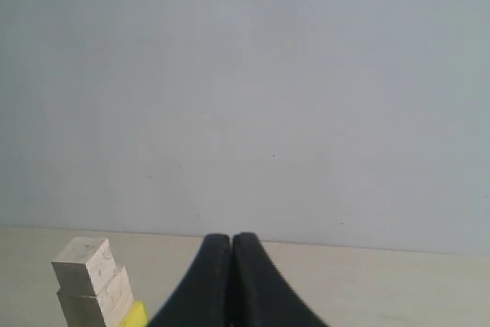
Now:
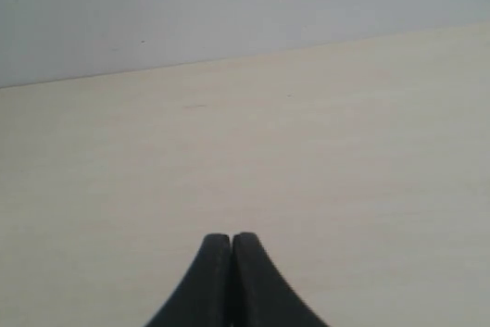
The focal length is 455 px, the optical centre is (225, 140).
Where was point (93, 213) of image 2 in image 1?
out of view
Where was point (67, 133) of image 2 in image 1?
hidden
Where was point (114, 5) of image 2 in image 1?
[326, 193]
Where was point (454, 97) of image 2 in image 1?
out of view
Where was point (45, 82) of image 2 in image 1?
hidden
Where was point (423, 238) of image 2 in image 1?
out of view
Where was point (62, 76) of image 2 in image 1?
[269, 238]
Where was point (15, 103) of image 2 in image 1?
hidden
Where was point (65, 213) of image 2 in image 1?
out of view
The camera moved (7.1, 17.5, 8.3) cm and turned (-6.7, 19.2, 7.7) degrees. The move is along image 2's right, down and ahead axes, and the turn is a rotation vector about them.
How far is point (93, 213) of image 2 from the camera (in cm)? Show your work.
Match in image 1: out of view, so can't triangulate
Depth by eye ≈ 41.7 cm
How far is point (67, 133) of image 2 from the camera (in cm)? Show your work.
Match in image 1: hidden, so can't triangulate
Depth by eye ≈ 54.1 cm
